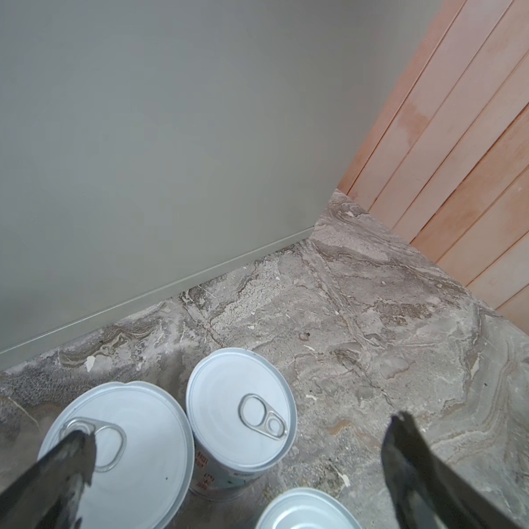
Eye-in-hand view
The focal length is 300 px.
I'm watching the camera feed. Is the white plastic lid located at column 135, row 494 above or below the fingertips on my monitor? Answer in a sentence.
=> In the photo, the white plastic lid located at column 135, row 494 is below the fingertips.
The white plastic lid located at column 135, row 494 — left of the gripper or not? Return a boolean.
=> true
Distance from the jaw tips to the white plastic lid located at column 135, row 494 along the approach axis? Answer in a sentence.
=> Along the tool axis, the white plastic lid located at column 135, row 494 sits beyond the tool tip by 2.3 centimetres.
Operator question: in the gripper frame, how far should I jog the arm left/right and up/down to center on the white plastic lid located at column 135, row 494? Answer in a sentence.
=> To center the white plastic lid located at column 135, row 494 on the tool axis, the gripper moves 4.7 centimetres to the left and 6.7 centimetres down.
